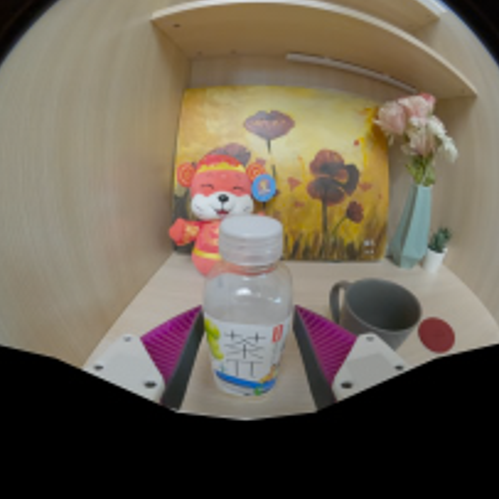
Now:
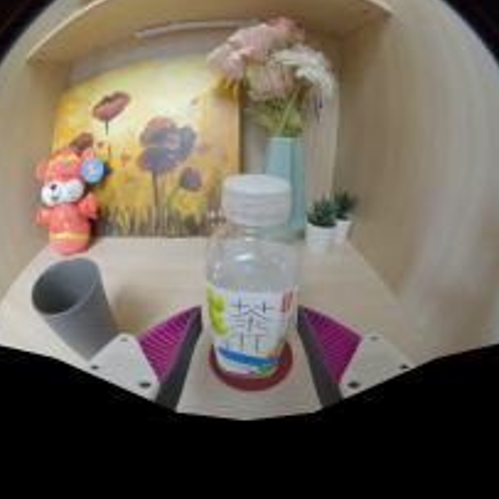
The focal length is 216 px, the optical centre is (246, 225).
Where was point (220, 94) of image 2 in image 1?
[373, 140]
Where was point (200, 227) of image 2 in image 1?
[357, 253]
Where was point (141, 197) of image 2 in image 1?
[309, 223]
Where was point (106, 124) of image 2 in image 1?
[268, 142]
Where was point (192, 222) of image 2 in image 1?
[352, 249]
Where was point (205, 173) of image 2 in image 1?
[365, 207]
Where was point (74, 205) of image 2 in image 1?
hidden
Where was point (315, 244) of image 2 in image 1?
[432, 265]
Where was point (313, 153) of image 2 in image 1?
hidden
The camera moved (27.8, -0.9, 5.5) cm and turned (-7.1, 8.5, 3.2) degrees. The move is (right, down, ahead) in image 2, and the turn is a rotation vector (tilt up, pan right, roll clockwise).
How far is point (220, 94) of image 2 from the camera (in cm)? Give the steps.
In image 1: (373, 140)
Lens distortion: too large to triangulate
Estimated depth ≈ 36.6 cm
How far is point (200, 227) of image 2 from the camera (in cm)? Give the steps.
In image 1: (357, 253)
Lens distortion: too large to triangulate
Estimated depth ≈ 42.4 cm
